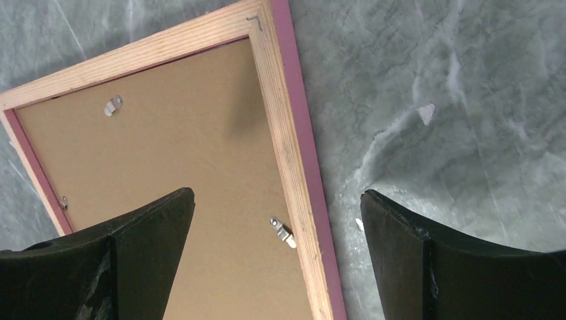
For my depth test, please say which of point x=518, y=274 and point x=528, y=99 is the farther object. -> point x=528, y=99
In this image, is point x=284, y=301 over 5.7in away from the camera? -> yep
Which is more close to camera, point x=359, y=118 or point x=234, y=161? -> point x=359, y=118
From the camera, how far is point x=277, y=97 (inches)? Leave out the unit. -> 5.9
Say whether point x=331, y=129 is located less than 3.7in from the camera that shot this. -> nope
Quick check: how far is point x=234, y=161 from point x=518, y=274 (inches)? Leave out the unit. -> 6.3
